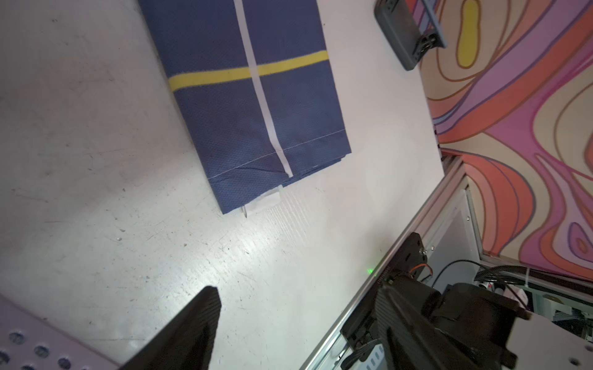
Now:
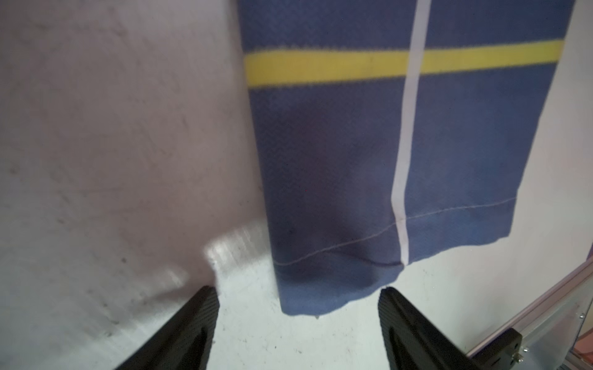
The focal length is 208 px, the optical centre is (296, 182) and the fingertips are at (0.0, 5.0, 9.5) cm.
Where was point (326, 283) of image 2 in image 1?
[240, 184]
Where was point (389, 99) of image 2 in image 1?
[246, 88]
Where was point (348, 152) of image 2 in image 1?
[231, 118]
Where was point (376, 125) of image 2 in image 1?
[243, 101]
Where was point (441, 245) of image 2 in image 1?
[311, 163]
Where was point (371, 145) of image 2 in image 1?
[245, 111]
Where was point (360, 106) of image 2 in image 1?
[231, 93]
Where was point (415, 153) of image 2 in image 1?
[273, 114]
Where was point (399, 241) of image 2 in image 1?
[281, 162]
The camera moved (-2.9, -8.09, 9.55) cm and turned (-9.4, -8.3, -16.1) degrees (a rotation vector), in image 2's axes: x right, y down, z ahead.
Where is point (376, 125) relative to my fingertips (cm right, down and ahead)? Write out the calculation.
Match in image 1: (243, 101)
Lens distortion: small
Corrected for the turn = (243, 101) rotated by (9.4, 8.3, 16.1) degrees = (302, 53)
Shift in x = 302 - 376 = -74 px
Pixels from centre = 302 - 296 = 6 px
Depth = (focal length × move right - pixels from centre × move ahead) / shift = (208 × (-2.9) - 6 × 9.55) / (-74) = (-603.2 - 57.3) / (-74) = -660.5 / (-74) = 8.9 cm
Right of the camera = (x - centre x) × depth / focal length = (376 - 296) × 8.9 / 208 = 3.4 cm
Down from the camera = (y - centre y) × depth / focal length = (125 - 182) × 8.9 / 208 = -2.4 cm
From the fingertips = (right, down, depth) - fingertips = (3.4, -2.4, 8.9) - (0.0, 5.0, 9.5) = (3.4, -7.4, -0.6) cm
Is that point where the fingertips would close? no
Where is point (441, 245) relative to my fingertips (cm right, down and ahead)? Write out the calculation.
Match in image 1: (311, 163)
Lens distortion: small
Corrected for the turn = (311, 163) rotated by (9.4, 8.3, 16.1) degrees = (352, 137)
Shift in y = 137 - 245 = -108 px
Pixels from centre = 137 - 182 = -45 px
Depth = (focal length × move down - pixels from centre × move ahead) / shift = (208 × (-8.09) - (-45) × 9.55) / (-108) = (-1682.72 - (-429.75)) / (-108) = -1252.97 / (-108) = 11.6 cm
Right of the camera ≈ 8.1 cm
Down from the camera ≈ 3.3 cm
From the fingertips = (right, down, depth) - fingertips = (8.1, 3.3, 11.6) - (0.0, 5.0, 9.5) = (8.1, -1.7, 2.1) cm
Is that point where the fingertips would close? no
